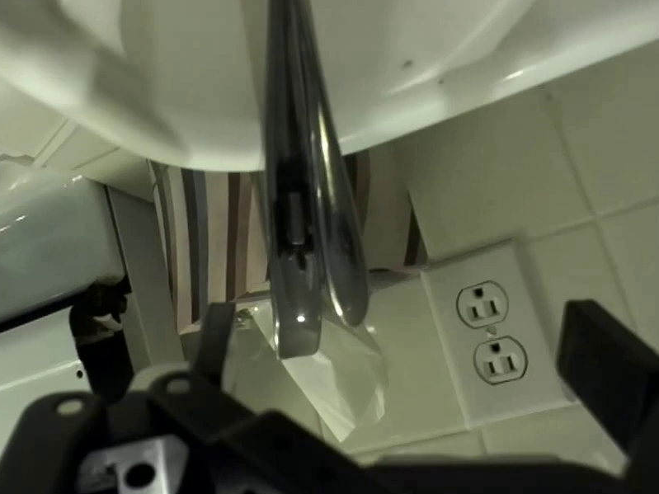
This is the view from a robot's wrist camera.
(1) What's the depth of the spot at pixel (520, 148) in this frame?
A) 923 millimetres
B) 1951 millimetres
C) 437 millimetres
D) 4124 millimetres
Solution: C)
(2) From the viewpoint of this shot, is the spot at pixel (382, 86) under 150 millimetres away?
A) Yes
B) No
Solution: B)
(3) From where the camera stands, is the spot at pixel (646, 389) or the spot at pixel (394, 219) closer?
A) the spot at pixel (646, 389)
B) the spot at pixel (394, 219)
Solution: A)
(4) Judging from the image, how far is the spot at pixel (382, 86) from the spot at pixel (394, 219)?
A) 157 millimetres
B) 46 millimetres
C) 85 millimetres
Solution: A)
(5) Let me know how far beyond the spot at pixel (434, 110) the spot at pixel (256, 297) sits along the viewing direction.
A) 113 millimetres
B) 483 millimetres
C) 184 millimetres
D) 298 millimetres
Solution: A)
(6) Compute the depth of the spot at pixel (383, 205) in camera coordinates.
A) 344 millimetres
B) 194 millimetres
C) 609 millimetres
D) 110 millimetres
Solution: A)
